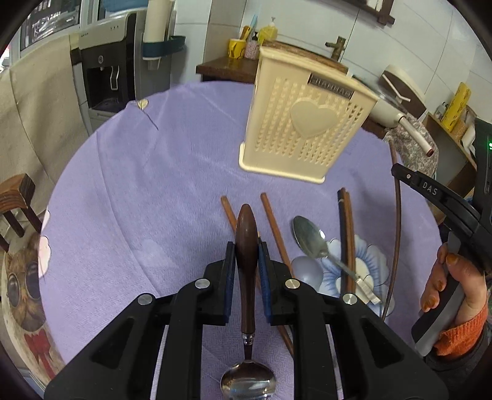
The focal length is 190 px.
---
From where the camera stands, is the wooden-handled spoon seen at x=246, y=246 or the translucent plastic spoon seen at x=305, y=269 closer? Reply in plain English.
the wooden-handled spoon
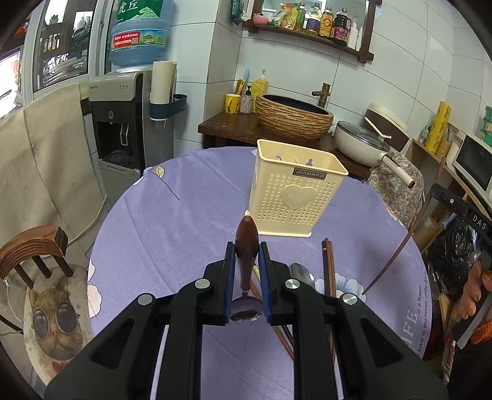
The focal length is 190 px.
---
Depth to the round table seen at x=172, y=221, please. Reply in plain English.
Maybe 33.1 cm.
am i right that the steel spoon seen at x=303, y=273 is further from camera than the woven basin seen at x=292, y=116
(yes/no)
No.
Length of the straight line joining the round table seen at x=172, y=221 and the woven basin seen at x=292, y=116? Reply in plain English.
About 60.5 cm.
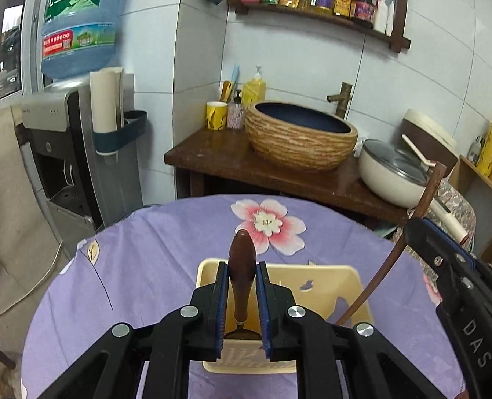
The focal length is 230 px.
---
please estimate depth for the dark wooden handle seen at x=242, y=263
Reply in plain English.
The depth is 11.2 cm.
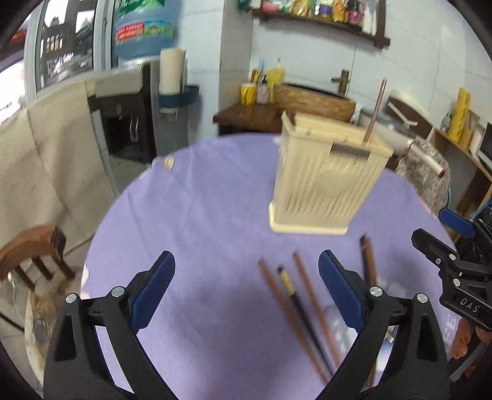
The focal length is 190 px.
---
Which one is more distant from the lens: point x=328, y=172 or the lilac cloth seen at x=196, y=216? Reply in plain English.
The lilac cloth seen at x=196, y=216 is deeper.
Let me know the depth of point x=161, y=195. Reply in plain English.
I'd say 31.2 cm.
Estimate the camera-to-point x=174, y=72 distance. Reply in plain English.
Around 49.9 cm.
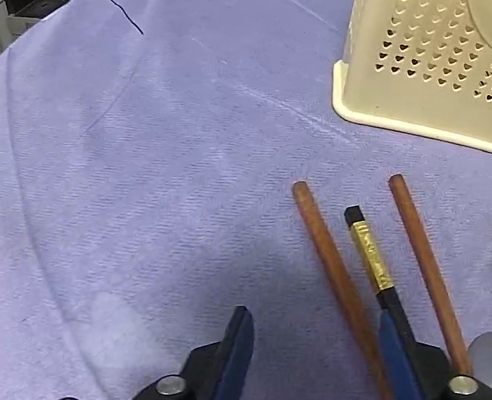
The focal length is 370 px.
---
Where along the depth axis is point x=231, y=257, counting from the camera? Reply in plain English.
Approximately 14.8 cm.
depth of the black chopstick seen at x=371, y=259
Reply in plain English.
Maybe 14.4 cm.
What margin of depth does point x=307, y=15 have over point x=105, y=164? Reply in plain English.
9.3 cm.
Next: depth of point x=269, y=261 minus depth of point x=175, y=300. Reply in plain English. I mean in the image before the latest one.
My estimate is 5.3 cm.
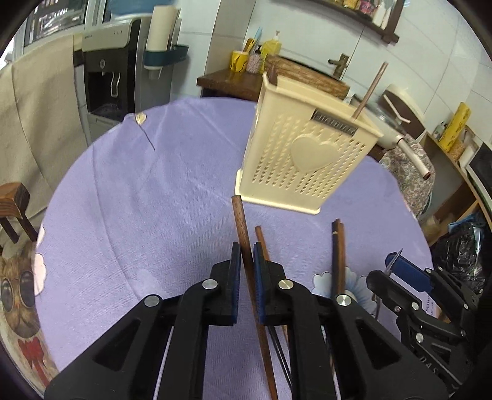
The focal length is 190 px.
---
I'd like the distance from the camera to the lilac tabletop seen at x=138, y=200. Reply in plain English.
About 21.2 cm.
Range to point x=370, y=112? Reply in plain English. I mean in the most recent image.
52.4 cm or so.
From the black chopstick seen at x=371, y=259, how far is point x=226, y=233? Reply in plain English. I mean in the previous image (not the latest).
They're about 6.2 cm apart.
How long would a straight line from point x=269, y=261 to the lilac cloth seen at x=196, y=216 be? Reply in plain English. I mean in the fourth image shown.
They're about 12.9 cm apart.
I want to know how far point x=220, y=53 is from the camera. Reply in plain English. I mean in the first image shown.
The camera is 70.2 cm from point x=220, y=53.
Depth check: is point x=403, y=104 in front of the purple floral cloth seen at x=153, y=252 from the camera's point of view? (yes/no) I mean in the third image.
No.
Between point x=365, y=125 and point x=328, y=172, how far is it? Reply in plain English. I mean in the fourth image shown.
roughly 61.3 cm
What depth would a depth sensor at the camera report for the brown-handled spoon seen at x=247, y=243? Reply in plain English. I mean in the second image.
That's 11.3 cm.
